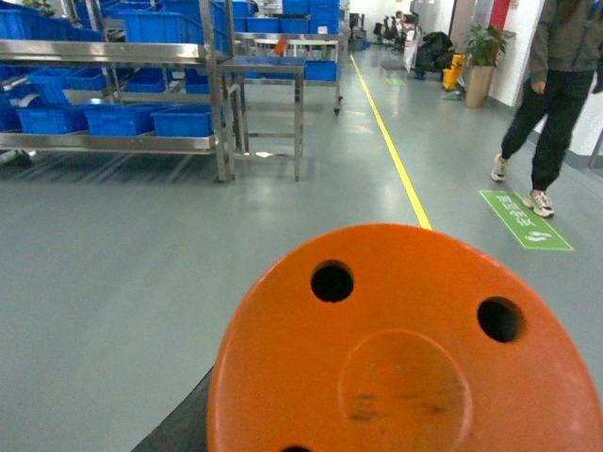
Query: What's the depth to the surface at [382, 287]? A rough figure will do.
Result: 3in
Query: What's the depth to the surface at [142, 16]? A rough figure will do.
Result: 82in
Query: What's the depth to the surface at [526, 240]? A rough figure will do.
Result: 82in
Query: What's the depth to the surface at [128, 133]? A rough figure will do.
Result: 96in
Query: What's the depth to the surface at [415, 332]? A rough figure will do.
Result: 3in
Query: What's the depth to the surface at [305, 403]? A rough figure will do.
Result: 3in
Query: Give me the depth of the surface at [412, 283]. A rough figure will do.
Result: 3in
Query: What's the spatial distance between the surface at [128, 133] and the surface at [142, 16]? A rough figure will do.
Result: 28in
